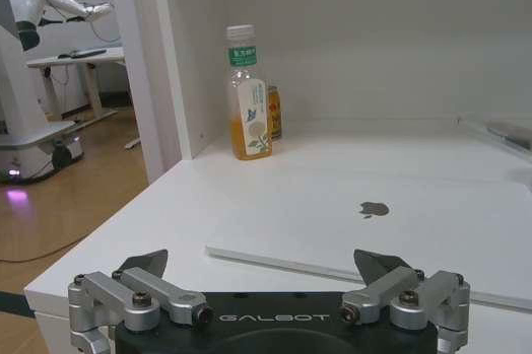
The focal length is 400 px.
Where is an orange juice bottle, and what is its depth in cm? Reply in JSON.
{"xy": [247, 86], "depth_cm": 59.4}
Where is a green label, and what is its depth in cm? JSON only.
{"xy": [241, 56], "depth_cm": 59.1}
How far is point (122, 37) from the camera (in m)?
0.892
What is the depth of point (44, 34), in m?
3.854
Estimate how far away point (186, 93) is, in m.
0.641
